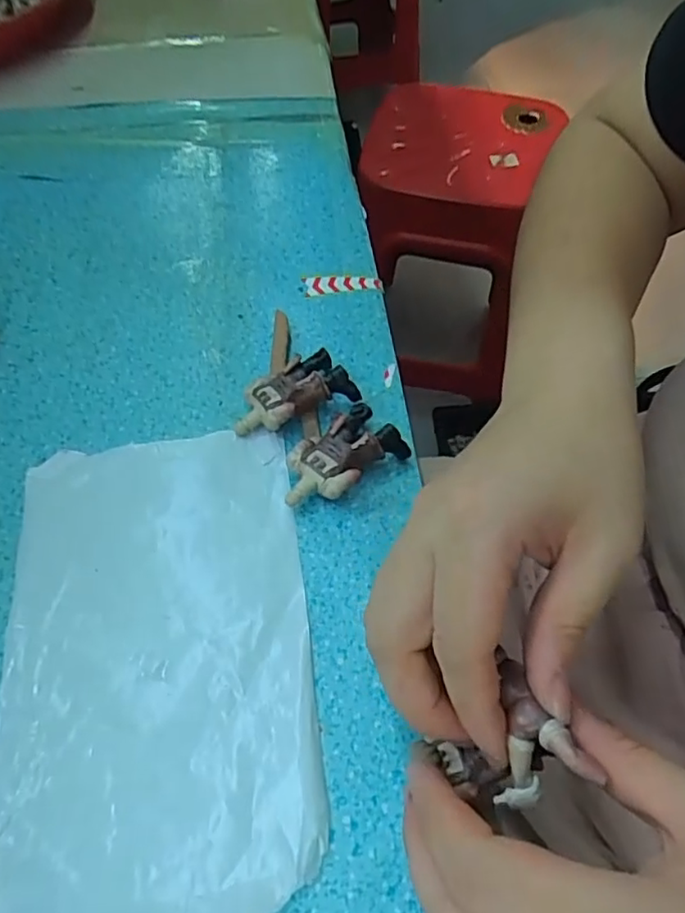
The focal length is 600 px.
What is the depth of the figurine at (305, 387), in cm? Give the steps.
Edges: (234, 431), (357, 386)
True size ~ 6.4 cm
Apparent size = sqrt((357 - 234)**2 + (431 - 386)**2) = 131 px
Distance = focal length * true size / apparent size = 600 * 6.4 / 131 = 29.3 cm
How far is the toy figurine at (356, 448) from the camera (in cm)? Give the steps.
Edges: (285, 497), (400, 432)
True size ~ 6.1 cm
Apparent size = sqrt((400 - 285)**2 + (497 - 432)**2) = 132 px
Distance = focal length * true size / apparent size = 600 * 6.1 / 132 = 27.7 cm
